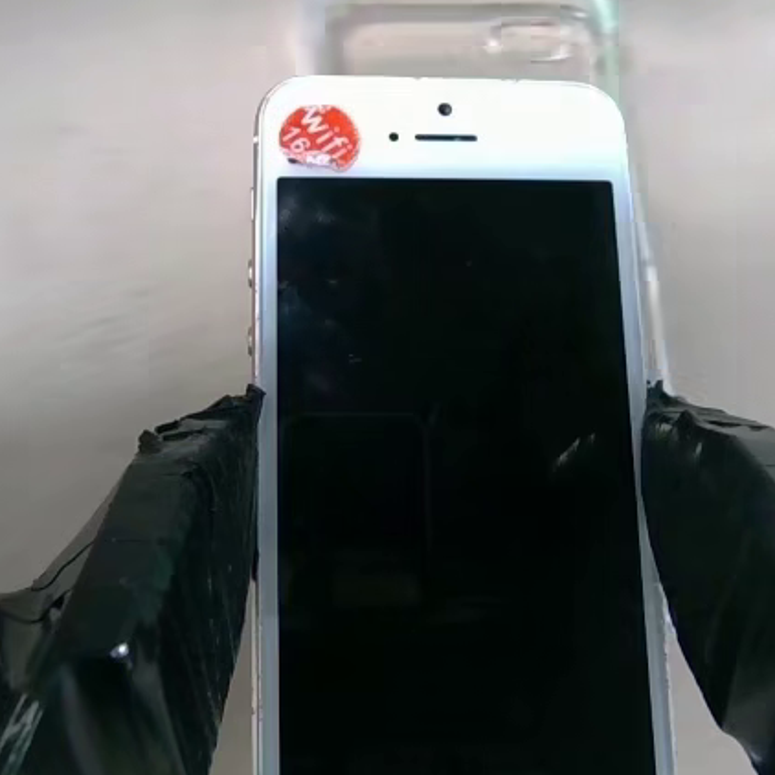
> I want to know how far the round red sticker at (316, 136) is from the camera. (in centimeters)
11.1cm
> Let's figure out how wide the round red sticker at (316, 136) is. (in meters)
0.012m
